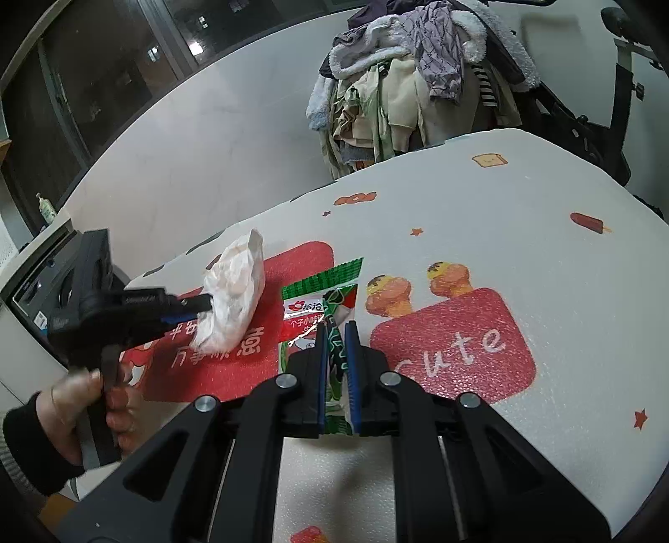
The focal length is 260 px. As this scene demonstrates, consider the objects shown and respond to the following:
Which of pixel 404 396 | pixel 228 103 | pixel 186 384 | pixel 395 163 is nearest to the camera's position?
pixel 404 396

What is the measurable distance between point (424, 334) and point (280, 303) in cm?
13.4

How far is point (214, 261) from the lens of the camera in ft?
1.237

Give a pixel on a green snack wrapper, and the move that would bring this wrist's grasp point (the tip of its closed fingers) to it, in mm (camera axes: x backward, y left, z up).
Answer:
[318, 301], offset (-8, 10, 18)

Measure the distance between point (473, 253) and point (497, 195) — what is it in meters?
0.090

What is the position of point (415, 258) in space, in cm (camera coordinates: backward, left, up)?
(-20.1, -6.5, 0.8)

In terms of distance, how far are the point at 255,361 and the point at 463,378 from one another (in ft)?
0.503

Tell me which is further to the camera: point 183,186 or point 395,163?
point 183,186

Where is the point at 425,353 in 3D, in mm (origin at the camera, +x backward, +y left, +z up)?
(-141, -54, -51)

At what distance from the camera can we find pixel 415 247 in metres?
0.211

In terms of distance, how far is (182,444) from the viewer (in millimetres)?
50

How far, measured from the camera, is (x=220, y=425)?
0.204 feet

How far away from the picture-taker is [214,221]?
1056mm

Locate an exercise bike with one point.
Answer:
(617,108)

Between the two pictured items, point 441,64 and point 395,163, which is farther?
point 441,64

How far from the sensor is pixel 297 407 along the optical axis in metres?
0.069

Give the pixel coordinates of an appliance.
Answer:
(38, 276)

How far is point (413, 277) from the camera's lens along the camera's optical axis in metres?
0.188

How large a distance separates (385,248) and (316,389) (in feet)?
0.554

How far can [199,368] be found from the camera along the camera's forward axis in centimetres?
21.1
